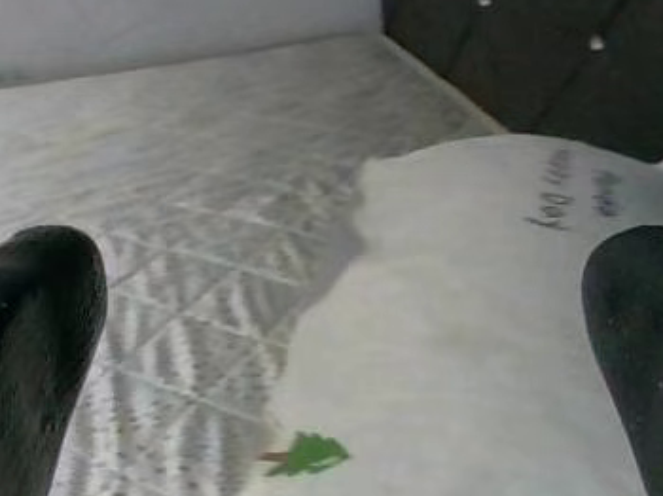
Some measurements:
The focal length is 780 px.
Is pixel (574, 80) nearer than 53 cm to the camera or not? no
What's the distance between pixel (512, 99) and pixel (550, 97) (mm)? The distance of pixel (512, 99) from pixel (550, 97) is about 92 mm.
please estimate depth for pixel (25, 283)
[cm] Pixel (25, 283) is at a depth of 7.8 cm.
